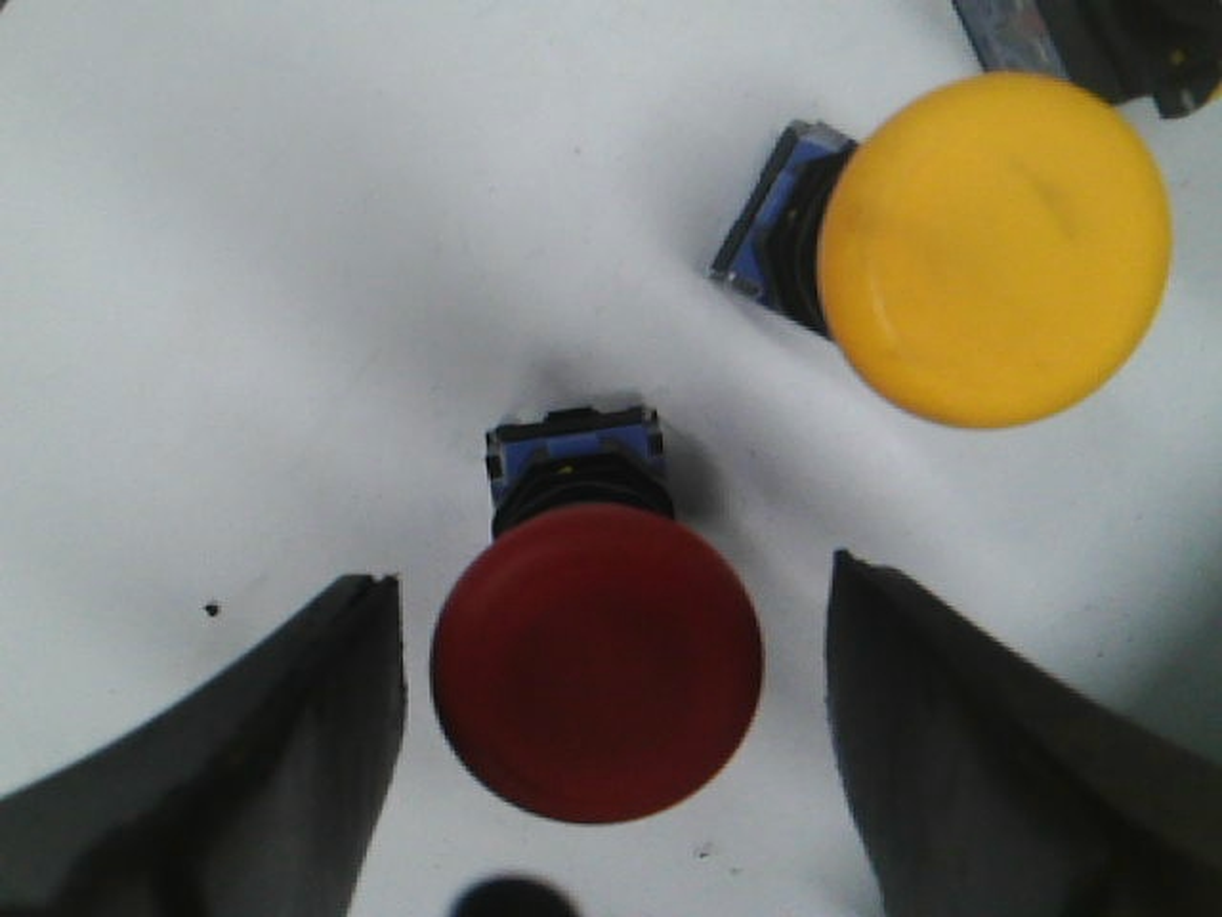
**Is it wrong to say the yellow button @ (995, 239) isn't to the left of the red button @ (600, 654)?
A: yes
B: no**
B

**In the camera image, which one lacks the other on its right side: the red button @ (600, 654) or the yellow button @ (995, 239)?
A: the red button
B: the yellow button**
B

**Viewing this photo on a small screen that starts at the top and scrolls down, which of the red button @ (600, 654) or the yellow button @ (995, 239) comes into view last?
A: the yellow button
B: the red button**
B

